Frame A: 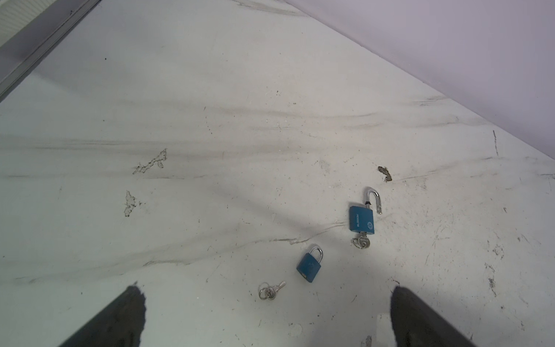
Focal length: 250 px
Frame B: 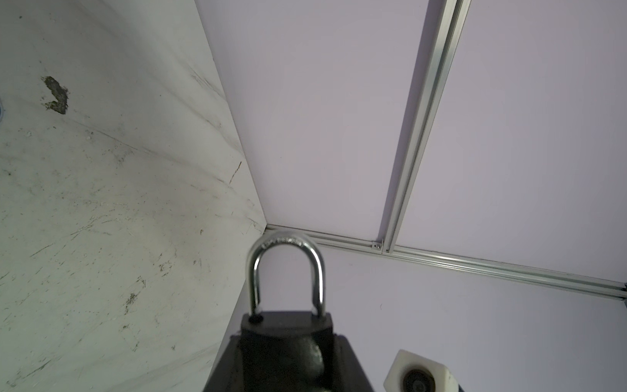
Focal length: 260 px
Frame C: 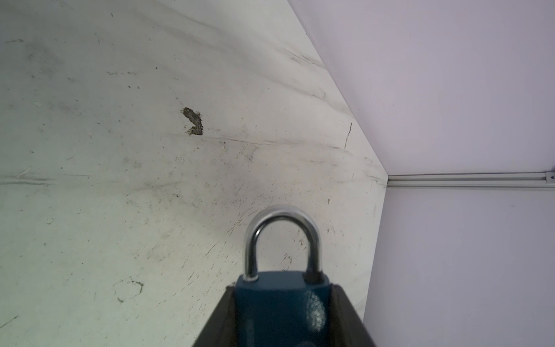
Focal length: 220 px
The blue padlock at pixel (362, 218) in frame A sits 377 mm from the camera.
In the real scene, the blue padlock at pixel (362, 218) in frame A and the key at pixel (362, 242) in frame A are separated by 32 mm, point to point.
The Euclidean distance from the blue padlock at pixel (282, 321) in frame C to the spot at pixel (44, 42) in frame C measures 253 mm.
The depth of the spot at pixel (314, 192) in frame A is 380 mm.
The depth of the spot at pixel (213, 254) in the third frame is 273 mm.
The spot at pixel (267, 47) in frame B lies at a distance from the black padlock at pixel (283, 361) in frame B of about 495 mm.
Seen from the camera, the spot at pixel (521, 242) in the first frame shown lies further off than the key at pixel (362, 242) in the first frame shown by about 139 mm.
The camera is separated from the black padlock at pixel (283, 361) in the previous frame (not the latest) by 83 mm.
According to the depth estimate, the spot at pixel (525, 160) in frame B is 513 mm from the camera.
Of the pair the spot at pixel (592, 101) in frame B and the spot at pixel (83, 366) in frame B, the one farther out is the spot at pixel (592, 101) in frame B.
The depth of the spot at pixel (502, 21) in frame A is 468 mm.
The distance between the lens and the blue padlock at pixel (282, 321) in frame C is 79 mm.
